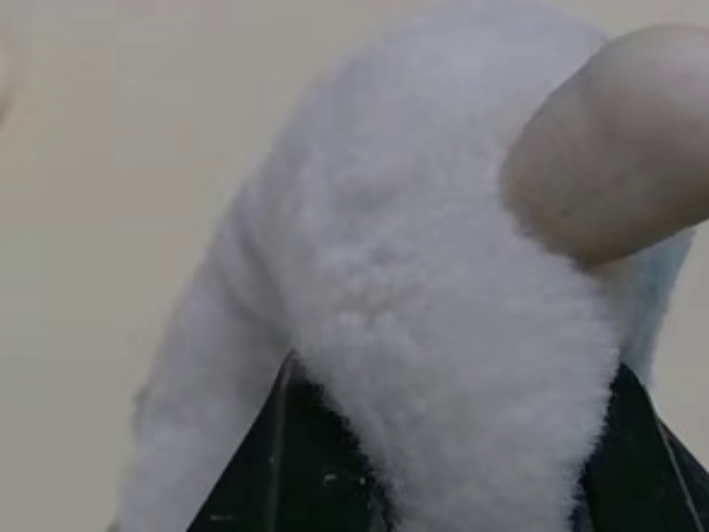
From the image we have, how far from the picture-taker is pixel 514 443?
0.206 feet

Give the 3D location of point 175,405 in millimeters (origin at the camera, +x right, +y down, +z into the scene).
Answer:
(-20, 16, 108)

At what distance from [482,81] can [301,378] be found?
2.8 centimetres

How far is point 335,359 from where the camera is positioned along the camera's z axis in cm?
6.9

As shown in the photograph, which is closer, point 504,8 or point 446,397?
point 446,397

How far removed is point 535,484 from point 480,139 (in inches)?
1.04

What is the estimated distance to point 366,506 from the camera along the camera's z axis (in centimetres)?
6.1

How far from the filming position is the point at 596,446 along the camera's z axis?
0.218ft

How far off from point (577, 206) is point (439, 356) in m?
0.01

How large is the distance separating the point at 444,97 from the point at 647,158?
0.02m

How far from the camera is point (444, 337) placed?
6.6cm

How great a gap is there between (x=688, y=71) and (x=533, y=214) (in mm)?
14

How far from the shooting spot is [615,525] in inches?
2.38

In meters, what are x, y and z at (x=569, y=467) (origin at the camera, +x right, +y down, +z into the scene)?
(0.014, 0.013, 0.063)

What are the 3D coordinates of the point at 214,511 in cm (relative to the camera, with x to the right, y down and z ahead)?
(-0.9, 1.6, 6.3)

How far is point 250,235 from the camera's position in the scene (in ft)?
0.30

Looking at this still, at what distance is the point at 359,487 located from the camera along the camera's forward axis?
2.47 inches

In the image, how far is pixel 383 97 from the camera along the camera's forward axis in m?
0.08
